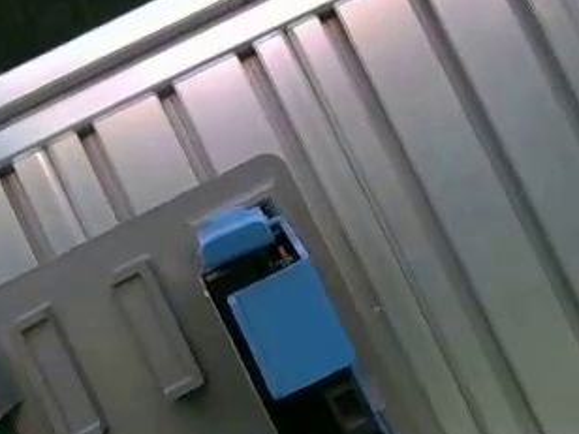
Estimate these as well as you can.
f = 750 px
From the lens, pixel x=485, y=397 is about 33.6 cm away.
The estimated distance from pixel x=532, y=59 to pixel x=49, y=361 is 24.7 cm.
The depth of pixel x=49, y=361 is 31.1 cm.
